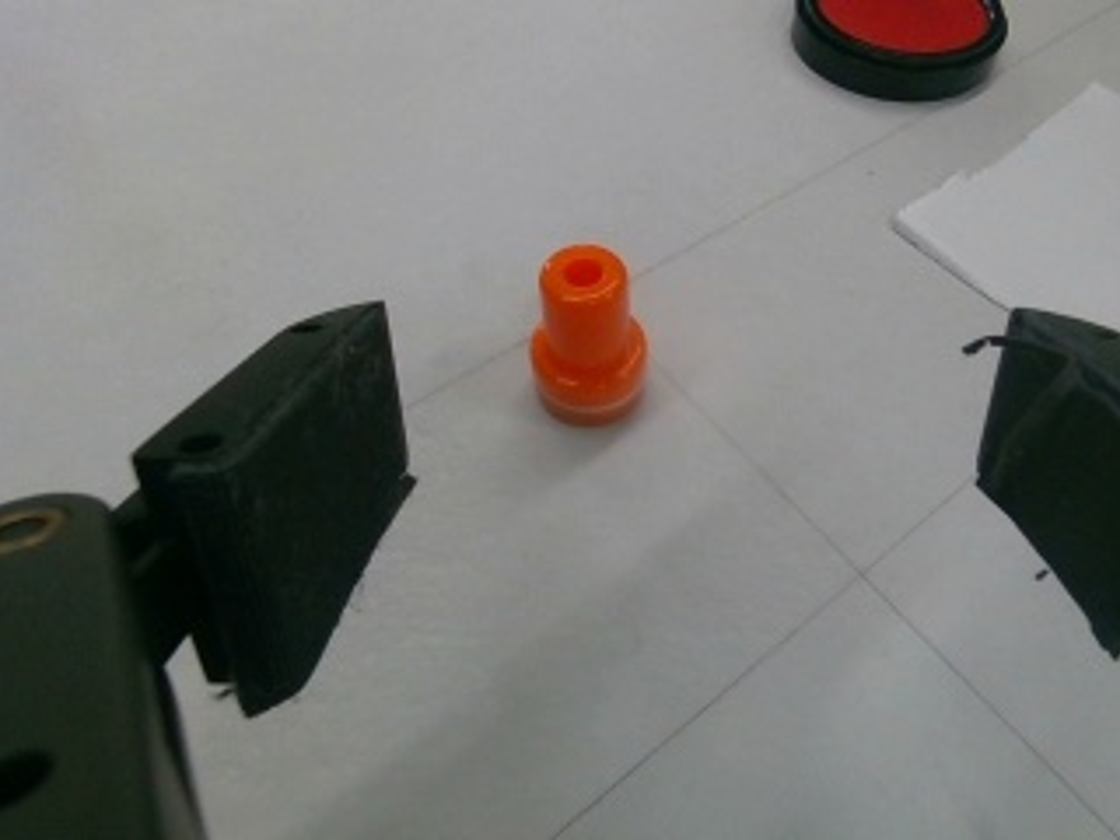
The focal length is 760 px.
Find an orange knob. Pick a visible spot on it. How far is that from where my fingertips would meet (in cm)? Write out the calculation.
Where the fingertips would meet: at (677, 387), depth ≈ 10.8 cm
Orange knob: at (589, 344), depth ≈ 15.4 cm
Ahead = object depth − fingertip depth = 15.4 − 10.8 = 4.6 cm
Right of the fingertips ≈ -1.6 cm
Down from the fingertips ≈ -1.1 cm
Total distance = √(ahead² + right² + down²) = √(4.6² + (-1.6)² + (-1.1)²) = 5.0 cm
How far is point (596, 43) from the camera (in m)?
0.251
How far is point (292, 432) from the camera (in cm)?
7.7
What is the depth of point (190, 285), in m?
0.189
